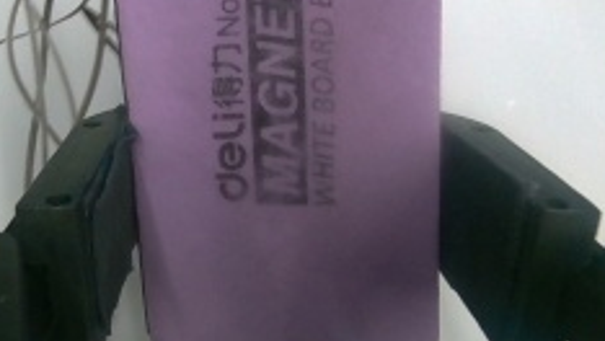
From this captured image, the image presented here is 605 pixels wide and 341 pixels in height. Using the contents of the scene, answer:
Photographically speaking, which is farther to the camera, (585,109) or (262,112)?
(585,109)

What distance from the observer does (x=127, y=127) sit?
83mm

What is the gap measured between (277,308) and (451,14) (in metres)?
0.134

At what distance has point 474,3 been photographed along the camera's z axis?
19.2 centimetres

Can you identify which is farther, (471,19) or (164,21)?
(471,19)

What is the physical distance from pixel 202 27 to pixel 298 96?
17mm

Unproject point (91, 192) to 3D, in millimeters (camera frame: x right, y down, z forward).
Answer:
(-27, 3, 69)

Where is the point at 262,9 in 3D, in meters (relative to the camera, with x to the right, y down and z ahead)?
(-0.006, -0.023, 0.079)

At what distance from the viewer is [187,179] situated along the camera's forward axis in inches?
3.25

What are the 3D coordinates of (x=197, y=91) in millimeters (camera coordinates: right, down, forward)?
(-15, -12, 81)

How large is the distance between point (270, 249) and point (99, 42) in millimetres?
85

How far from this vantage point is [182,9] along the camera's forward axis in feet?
0.259

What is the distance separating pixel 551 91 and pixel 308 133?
143mm

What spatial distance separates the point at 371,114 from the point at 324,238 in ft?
0.064

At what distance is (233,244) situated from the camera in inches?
3.32

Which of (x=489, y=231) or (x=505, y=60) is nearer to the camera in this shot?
(x=489, y=231)

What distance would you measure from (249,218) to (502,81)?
0.438 feet

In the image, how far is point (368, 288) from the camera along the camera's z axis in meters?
0.087

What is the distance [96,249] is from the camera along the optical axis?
7.0 cm

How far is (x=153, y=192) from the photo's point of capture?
83 millimetres

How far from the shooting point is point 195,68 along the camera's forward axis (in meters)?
0.080
